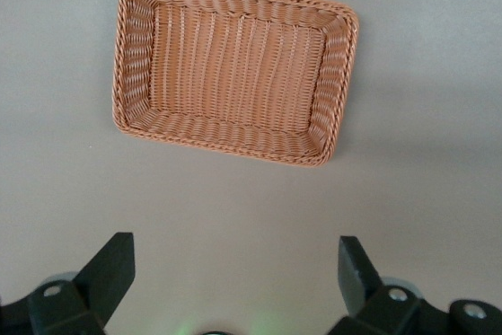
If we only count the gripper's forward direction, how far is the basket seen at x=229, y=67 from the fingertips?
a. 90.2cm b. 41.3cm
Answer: b. 41.3cm
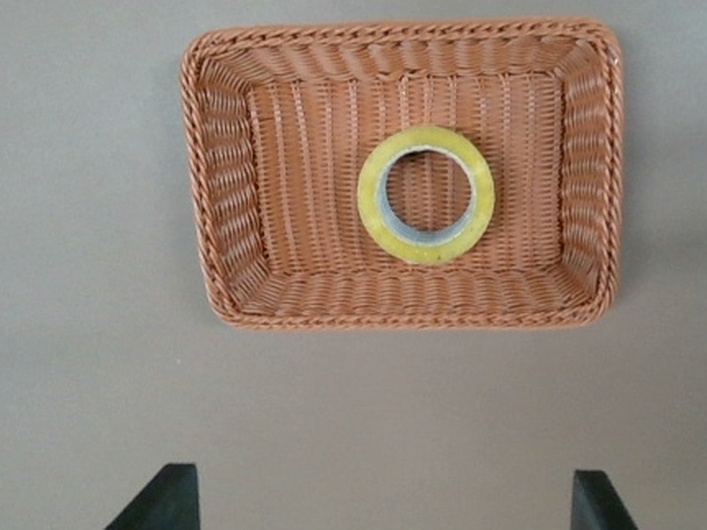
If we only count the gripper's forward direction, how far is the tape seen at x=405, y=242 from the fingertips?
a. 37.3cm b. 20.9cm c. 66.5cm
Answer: a. 37.3cm
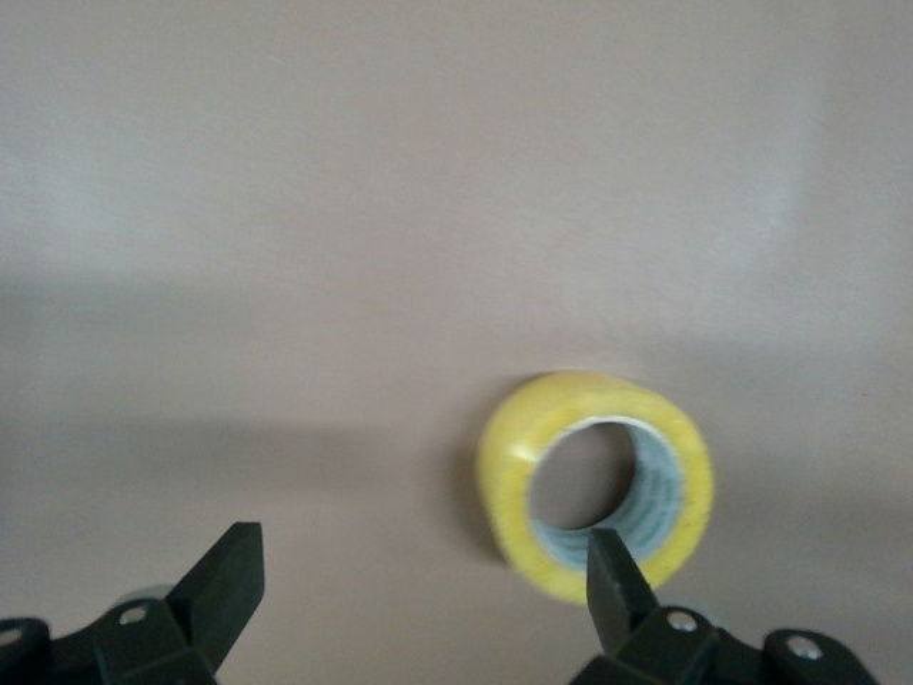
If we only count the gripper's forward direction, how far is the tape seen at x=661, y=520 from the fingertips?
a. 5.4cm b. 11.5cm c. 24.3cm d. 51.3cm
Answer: b. 11.5cm
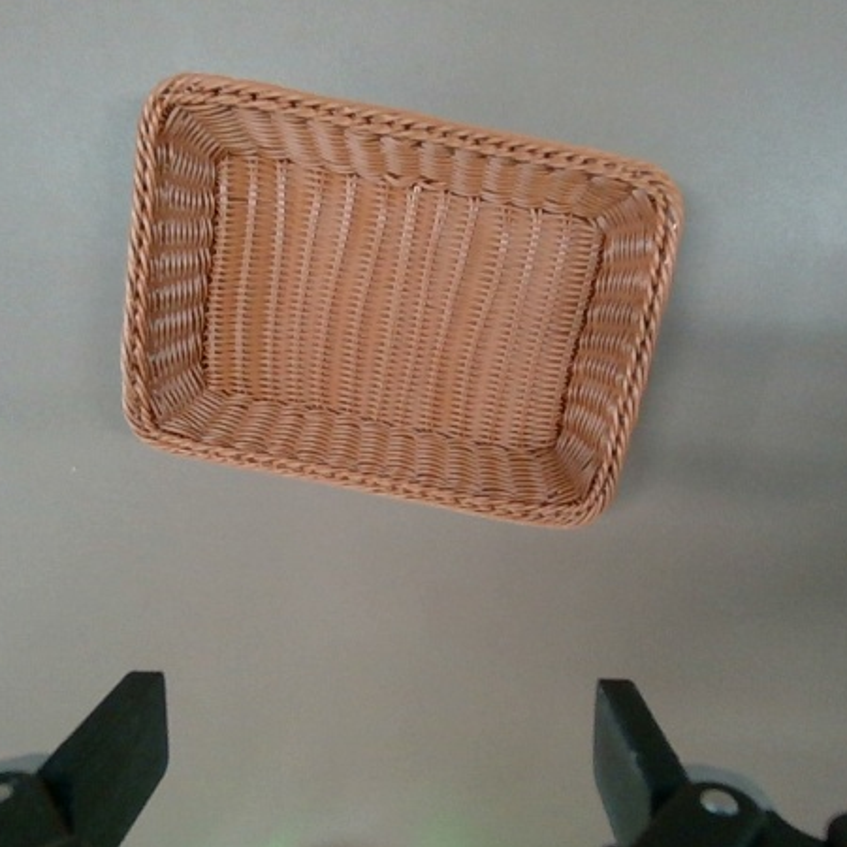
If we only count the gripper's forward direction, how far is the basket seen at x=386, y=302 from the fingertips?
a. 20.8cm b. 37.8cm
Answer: b. 37.8cm
